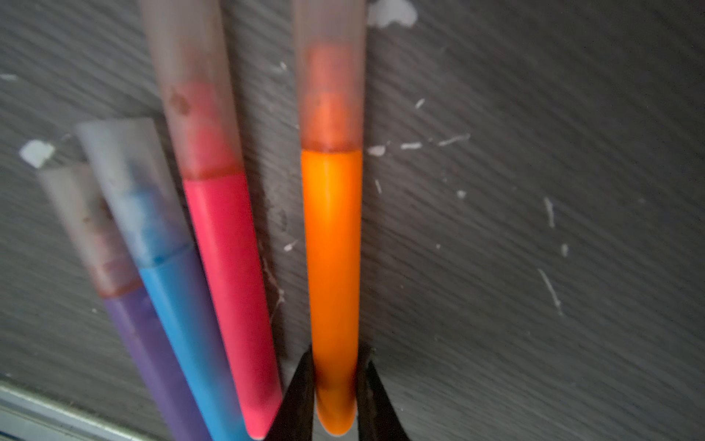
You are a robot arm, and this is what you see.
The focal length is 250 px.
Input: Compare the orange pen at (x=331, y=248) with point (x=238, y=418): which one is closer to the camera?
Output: The orange pen at (x=331, y=248).
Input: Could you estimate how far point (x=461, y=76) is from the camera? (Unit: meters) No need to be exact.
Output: ~0.06 m.
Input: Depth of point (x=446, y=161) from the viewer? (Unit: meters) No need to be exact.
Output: ~0.07 m.
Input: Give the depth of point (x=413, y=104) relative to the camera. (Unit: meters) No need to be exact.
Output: ~0.06 m.
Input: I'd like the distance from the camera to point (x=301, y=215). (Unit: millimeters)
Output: ~75 mm.
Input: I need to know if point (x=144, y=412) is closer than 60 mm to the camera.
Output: No.
